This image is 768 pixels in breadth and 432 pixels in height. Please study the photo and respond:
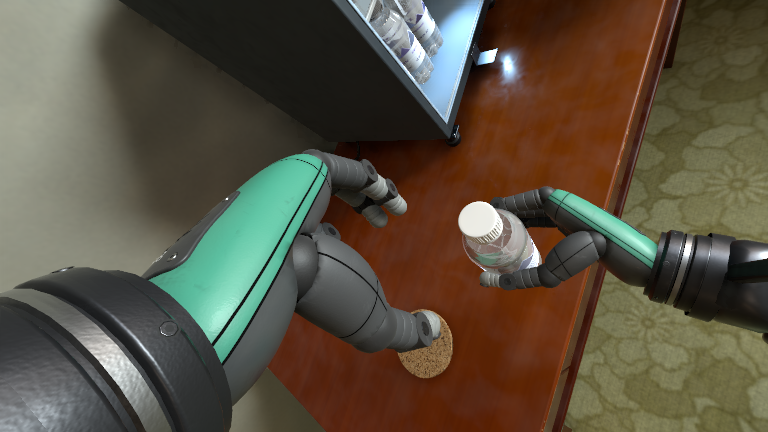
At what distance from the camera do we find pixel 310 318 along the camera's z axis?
10.3cm

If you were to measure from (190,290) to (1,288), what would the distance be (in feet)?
2.12

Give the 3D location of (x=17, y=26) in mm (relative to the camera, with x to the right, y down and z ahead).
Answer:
(-499, -258, 406)

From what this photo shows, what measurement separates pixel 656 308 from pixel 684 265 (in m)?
0.92

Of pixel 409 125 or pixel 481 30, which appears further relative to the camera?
pixel 481 30

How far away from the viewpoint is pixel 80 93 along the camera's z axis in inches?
18.16

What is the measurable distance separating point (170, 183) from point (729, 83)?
1.58 m

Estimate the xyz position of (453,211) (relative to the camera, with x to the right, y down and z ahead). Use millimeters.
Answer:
(120, -8, 515)

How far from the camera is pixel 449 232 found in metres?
0.51

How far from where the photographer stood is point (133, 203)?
1.755 feet

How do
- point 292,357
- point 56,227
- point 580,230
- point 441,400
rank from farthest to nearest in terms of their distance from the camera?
point 292,357
point 56,227
point 441,400
point 580,230

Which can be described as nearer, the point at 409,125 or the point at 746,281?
the point at 746,281

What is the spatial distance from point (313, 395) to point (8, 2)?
2.451 feet

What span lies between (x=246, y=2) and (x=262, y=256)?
393 mm

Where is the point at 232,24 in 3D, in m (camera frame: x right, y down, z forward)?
(-0.202, -0.255, 0.398)

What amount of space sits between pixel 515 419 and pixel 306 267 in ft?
1.36

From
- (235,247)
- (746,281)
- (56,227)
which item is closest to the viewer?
(235,247)

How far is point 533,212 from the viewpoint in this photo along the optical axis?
12.65 inches

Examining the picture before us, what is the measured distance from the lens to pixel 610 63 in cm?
43.7

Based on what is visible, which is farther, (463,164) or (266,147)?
(266,147)

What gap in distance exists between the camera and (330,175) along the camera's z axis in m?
0.15

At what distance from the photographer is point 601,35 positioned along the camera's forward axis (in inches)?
17.99

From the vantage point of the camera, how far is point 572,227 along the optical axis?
263 mm
